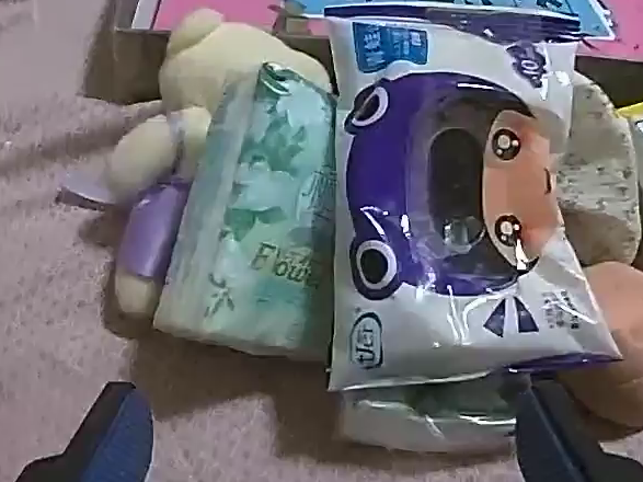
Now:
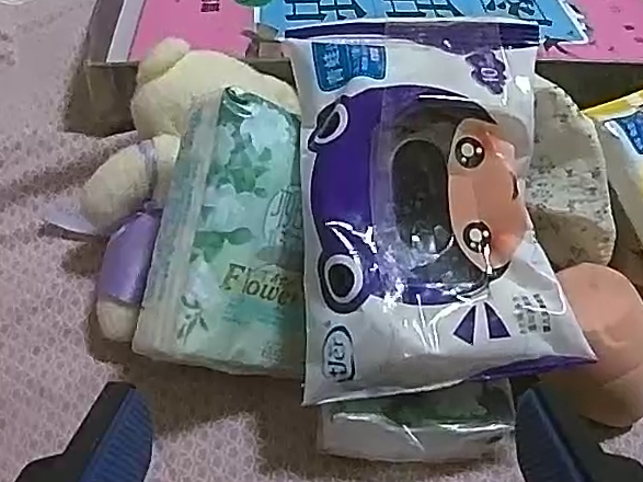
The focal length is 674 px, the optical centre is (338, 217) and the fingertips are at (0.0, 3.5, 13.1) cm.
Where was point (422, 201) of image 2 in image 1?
[456, 191]
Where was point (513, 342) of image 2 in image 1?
[541, 337]
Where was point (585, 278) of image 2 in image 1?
[611, 278]
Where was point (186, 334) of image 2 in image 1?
[213, 313]
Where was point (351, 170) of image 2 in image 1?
[388, 155]
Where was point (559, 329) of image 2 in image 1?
[587, 326]
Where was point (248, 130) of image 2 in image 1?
[284, 108]
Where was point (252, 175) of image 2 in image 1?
[287, 154]
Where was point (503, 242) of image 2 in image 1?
[533, 237]
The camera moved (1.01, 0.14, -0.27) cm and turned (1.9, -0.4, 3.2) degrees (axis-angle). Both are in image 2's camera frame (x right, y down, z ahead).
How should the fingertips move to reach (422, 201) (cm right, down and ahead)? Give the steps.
Same point in image 1: (456, 191)
Lens distortion: small
Corrected for the turn = (456, 191) rotated by (-1.9, 0.4, -3.2) degrees = (460, 207)
Disparity in x = 460 - 422 = 38 px
Pixels from centre = 460 - 338 = 122 px
Depth = (focal length * move right - pixels from centre * move ahead) / disparity = (674 * 1.01 - 122 * (-0.27)) / 38 = (680.74 - (-32.94)) / 38 = 713.68 / 38 = 18.8 cm
Right of the camera = (x - centre x) * depth / focal length = (422 - 338) * 18.8 / 674 = 2.3 cm
Down from the camera = (y - centre y) * depth / focal length = (201 - 217) * 18.8 / 674 = -0.4 cm
Offset = (right, down, depth) - fingertips = (2.3, -0.4, 18.8) - (0.0, 3.5, 13.1) = (2.3, -3.9, 5.7) cm
Between the fingers? no
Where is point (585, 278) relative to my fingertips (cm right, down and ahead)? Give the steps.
Same point in image 1: (611, 278)
Lens distortion: too large to triangulate
Estimated depth ≈ 19.8 cm
Right of the camera ≈ 7.6 cm
Down from the camera ≈ 1.9 cm
Offset = (right, down, depth) - fingertips = (7.6, 1.9, 19.8) - (0.0, 3.5, 13.1) = (7.6, -1.6, 6.7) cm
Between the fingers? no
